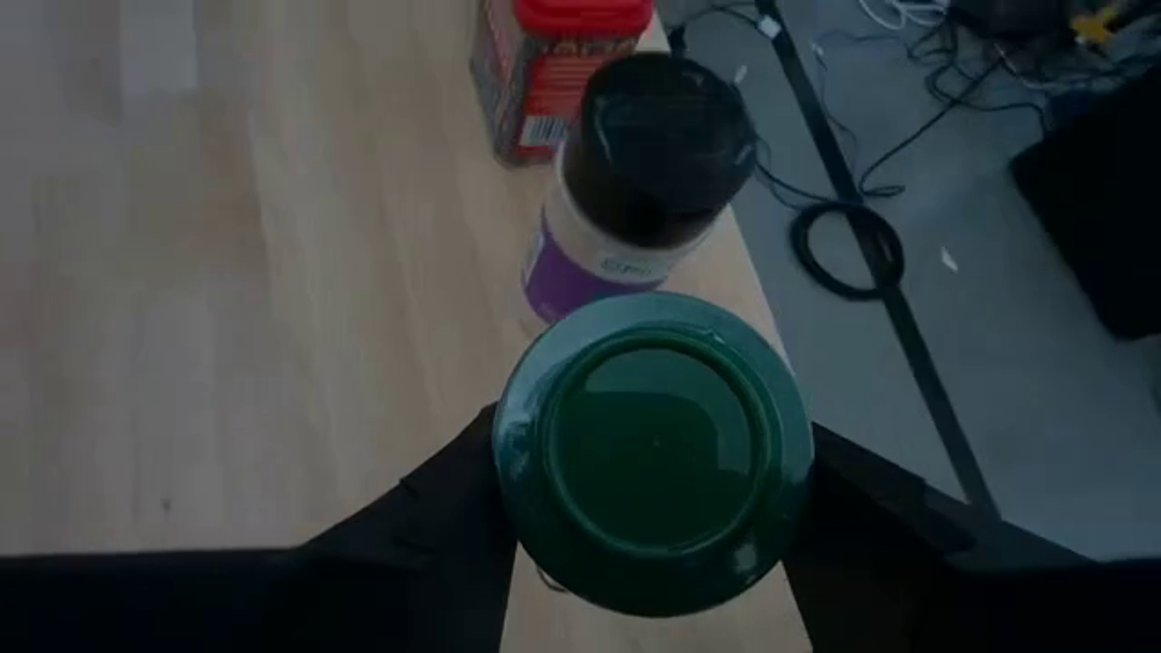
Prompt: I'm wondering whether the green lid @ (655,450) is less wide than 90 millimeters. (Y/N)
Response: Y

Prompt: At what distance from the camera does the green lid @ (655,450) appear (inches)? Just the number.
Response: 3.1

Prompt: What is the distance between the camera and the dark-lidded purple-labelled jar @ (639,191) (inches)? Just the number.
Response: 5.5

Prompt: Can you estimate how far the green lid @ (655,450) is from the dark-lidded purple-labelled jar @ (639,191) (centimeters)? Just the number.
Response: 7.8

